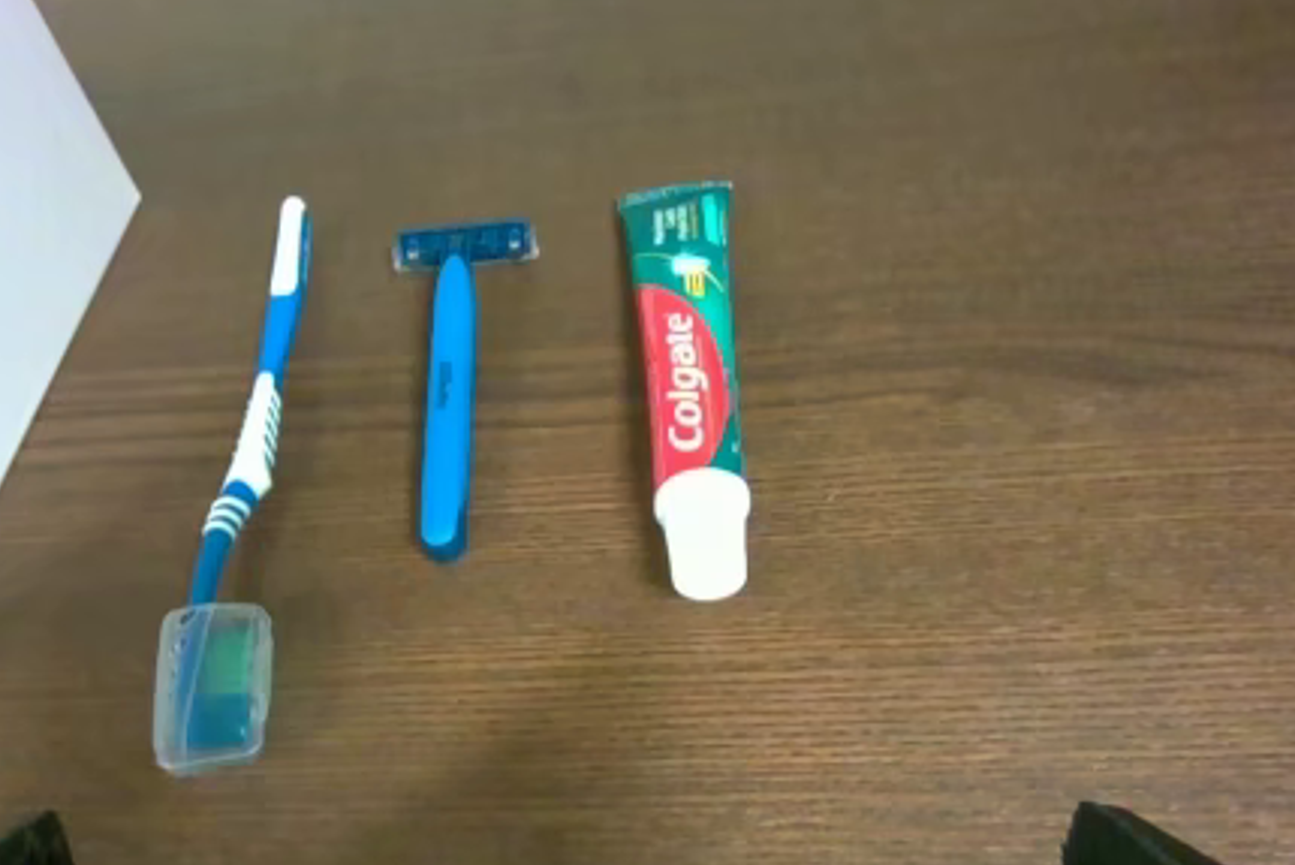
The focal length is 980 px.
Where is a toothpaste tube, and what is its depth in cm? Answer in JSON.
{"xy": [670, 215], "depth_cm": 28.4}
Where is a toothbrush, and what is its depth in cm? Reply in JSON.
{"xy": [248, 471], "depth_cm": 24.9}
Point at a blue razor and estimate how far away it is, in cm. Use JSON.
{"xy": [444, 251], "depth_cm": 29.9}
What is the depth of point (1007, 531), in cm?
22.5
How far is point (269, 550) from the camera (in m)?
0.249
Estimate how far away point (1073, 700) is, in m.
0.201
